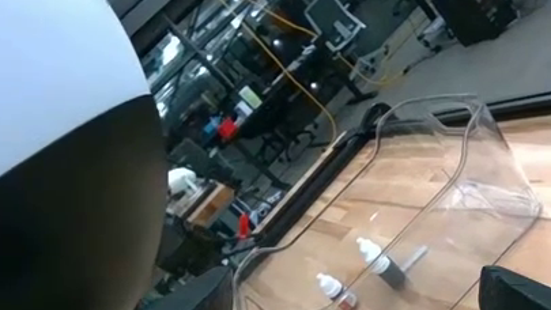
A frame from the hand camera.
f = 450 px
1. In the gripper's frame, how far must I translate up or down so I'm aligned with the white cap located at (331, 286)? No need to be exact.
Down 17cm.
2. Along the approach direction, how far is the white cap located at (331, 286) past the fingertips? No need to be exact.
Roughly 30cm.
